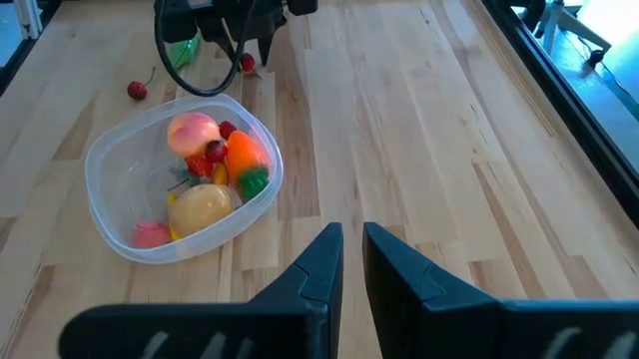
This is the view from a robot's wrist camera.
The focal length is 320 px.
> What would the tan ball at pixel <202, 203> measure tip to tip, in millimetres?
~58 mm
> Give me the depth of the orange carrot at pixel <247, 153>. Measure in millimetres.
~331 mm
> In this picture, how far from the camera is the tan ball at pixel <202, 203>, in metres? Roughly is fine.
~0.29 m
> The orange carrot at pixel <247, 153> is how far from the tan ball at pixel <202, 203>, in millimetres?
~72 mm
